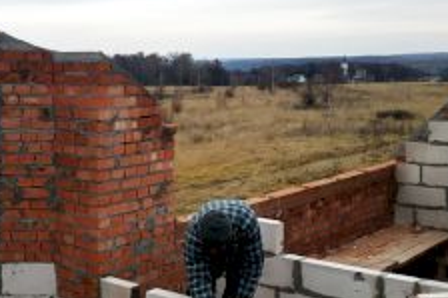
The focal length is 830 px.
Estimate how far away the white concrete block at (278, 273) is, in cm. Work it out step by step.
Opposite edges: (260, 277), (299, 277)
Physical size ≈ 29.5 cm
Size in pixels = 299 − 260 = 39 px
Depth = focal length × physical size ÷ size in pixels = 830 × 29.5 ÷ 39 = 627.8 cm
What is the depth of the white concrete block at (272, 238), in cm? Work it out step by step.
Opposite edges: (271, 218), (271, 254)
Physical size ≈ 27.2 cm
Size in pixels = 254 − 218 = 36 px
Depth = focal length × physical size ÷ size in pixels = 830 × 27.2 ÷ 36 = 627.1 cm
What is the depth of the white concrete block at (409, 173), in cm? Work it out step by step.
Opposite edges: (395, 173), (420, 173)
Physical size ≈ 33.8 cm
Size in pixels = 420 − 395 = 25 px
Depth = focal length × physical size ÷ size in pixels = 830 × 33.8 ÷ 25 = 1122.2 cm
